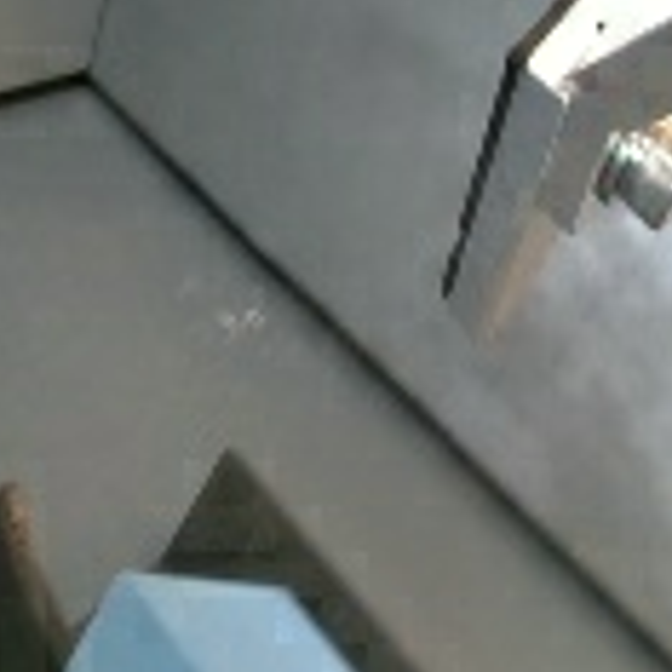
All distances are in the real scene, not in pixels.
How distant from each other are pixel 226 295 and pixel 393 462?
105 millimetres

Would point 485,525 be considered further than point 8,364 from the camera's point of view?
Yes

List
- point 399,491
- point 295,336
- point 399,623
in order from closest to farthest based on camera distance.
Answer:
point 399,623 < point 399,491 < point 295,336

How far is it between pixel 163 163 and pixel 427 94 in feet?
0.50

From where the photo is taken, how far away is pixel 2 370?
0.37 meters

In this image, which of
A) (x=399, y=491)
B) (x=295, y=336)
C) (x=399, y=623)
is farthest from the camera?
(x=295, y=336)

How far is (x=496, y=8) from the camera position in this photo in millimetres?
472

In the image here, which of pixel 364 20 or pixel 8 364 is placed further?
pixel 364 20

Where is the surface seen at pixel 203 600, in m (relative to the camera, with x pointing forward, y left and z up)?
(0.241, 0.035, -0.052)

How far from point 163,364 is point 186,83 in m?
0.16

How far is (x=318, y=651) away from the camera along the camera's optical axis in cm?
28.9

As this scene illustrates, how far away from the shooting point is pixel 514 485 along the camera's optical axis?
0.41 meters

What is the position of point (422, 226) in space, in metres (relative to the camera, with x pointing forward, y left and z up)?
(0.451, -0.041, 0.041)

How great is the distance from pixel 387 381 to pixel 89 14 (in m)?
0.26

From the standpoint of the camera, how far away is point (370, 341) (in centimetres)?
44.3

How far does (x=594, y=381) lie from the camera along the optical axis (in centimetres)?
41.4

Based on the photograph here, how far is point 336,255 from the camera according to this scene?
45.9 centimetres

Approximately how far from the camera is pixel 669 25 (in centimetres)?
9.5

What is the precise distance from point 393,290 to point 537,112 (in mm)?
343

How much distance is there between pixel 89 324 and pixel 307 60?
0.17 meters

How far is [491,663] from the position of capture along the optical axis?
359 mm

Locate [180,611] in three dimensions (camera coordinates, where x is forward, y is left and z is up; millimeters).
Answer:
(224, 39, -51)

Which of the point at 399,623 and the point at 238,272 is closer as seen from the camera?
the point at 399,623
